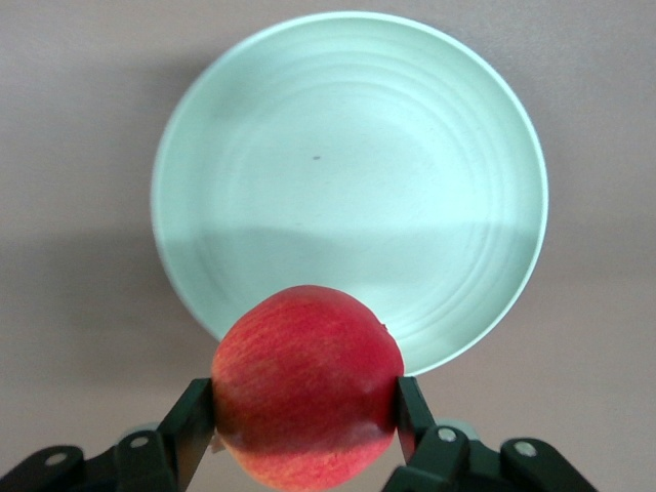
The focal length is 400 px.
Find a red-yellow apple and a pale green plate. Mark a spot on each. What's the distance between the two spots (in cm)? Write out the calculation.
Red-yellow apple: pixel (308, 378), depth ≈ 14.4 cm
Pale green plate: pixel (347, 185), depth ≈ 24.5 cm
Offset across the image ≈ 8.8 cm
Depth offset = 24.5 - 14.4 = 10.1 cm
Straight-line distance = sqrt(offset across the image^2 + depth offset^2) = sqrt(8.8^2 + 10.1^2) = 13.4 cm
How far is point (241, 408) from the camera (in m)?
0.15
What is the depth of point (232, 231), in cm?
25.7
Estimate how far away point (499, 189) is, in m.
0.24
